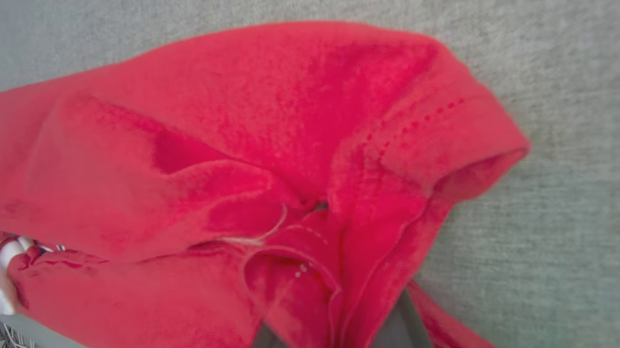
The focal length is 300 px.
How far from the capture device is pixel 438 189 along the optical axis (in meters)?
0.07

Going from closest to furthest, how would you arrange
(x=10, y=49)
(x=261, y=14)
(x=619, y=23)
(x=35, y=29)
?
(x=619, y=23) < (x=261, y=14) < (x=35, y=29) < (x=10, y=49)

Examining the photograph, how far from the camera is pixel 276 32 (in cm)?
8.9

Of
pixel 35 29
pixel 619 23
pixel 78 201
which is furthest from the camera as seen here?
pixel 35 29

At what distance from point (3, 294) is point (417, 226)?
272 mm

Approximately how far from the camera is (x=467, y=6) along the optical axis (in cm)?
7.4

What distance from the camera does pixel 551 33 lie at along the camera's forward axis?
0.07 meters

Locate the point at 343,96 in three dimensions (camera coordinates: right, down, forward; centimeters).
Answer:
(1.0, -2.2, 8.5)

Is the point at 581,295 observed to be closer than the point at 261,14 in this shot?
Yes

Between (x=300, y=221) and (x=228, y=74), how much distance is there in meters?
0.05

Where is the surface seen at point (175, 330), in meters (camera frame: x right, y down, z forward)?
(-0.059, 0.069, 0.131)

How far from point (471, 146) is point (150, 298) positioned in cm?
14.6

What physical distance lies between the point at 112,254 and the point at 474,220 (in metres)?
0.15

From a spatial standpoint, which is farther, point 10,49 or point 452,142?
point 10,49

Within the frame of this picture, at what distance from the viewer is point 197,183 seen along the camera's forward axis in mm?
109

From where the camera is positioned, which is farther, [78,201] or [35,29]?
[35,29]

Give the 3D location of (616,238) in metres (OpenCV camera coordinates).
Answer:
(0.072, 0.015, 0.063)

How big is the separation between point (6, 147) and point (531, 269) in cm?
28.0

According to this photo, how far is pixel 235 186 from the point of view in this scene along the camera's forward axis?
10.5cm

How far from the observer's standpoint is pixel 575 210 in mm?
66

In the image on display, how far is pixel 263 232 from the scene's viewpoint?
0.330 feet

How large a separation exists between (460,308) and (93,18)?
0.20 metres

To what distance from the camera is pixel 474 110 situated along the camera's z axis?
6.6cm
